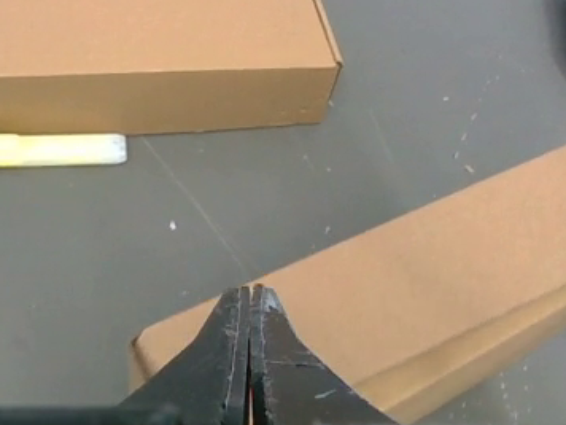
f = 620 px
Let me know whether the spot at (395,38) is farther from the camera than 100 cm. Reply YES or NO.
NO.
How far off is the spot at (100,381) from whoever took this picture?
37.0 cm, roughly.
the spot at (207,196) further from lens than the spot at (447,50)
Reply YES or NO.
NO.
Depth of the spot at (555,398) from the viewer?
Around 43.4 cm.
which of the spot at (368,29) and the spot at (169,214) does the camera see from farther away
I'd go with the spot at (368,29).
